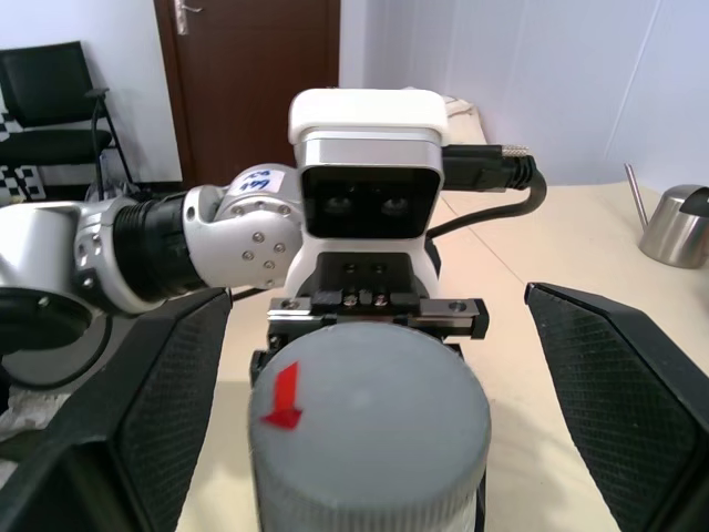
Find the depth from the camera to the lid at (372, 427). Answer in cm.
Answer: 7.4
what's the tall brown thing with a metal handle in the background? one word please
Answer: door
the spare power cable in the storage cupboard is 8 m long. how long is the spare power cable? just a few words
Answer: 8 m long
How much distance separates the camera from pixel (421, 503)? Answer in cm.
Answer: 6.5
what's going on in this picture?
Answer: a gripper's black fingers are on either side of a grey-lidded container, with a white and silver robot arm behind it over a pale table.
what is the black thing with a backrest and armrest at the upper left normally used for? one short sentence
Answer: it's used for sitting on.
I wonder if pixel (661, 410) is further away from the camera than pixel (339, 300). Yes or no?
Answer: No
